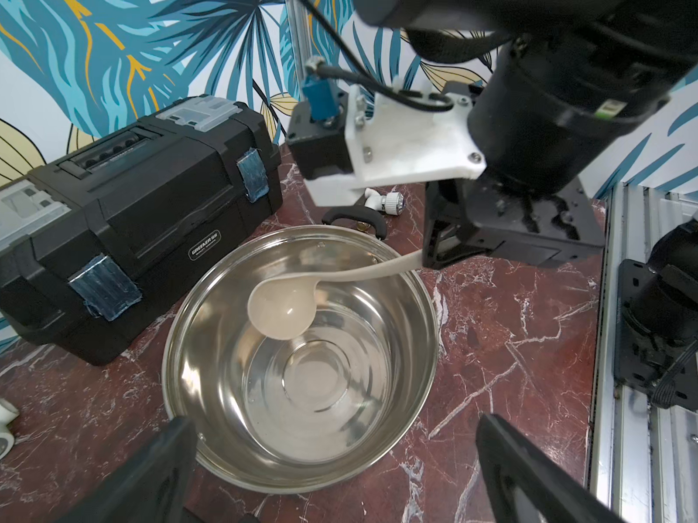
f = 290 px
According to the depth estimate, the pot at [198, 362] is 29.9 cm from the camera.
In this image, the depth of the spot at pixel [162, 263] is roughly 39.6 cm.
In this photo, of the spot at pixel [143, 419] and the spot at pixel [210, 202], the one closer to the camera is the spot at pixel [143, 419].
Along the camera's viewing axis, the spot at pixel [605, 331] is 39.5 cm out.
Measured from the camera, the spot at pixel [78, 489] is 30.0 cm away.
